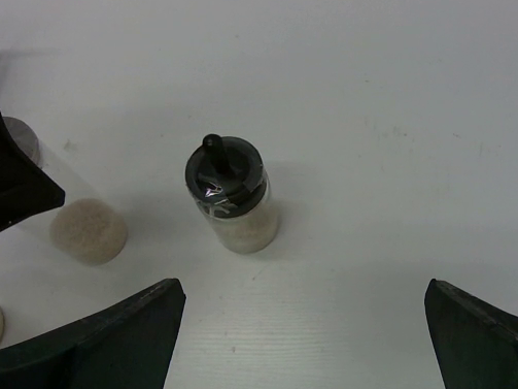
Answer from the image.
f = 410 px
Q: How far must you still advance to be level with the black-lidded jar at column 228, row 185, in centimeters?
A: 14.3
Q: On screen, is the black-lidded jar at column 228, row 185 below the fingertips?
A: no
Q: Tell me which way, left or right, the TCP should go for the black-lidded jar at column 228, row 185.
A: left
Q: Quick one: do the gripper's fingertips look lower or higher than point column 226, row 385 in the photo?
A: higher
